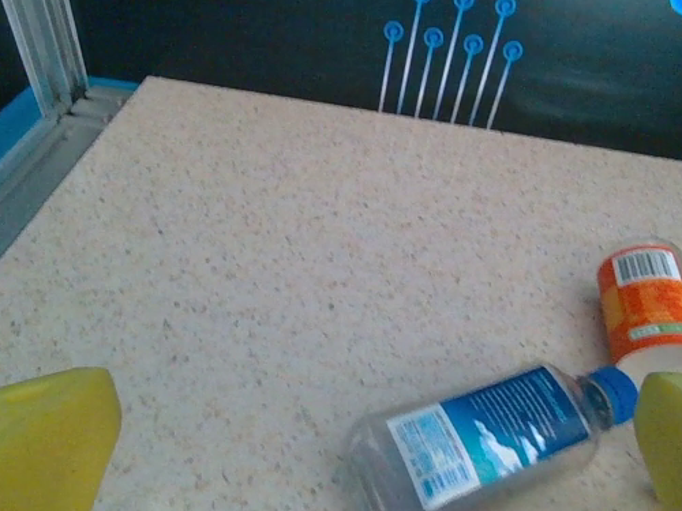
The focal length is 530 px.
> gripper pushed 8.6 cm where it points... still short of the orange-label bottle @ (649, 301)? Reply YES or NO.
YES
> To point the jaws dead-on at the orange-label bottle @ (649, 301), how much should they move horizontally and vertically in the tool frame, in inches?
Aligning the claw with the orange-label bottle @ (649, 301) in the tool frame takes 6.5 in to the right and 4.9 in down.
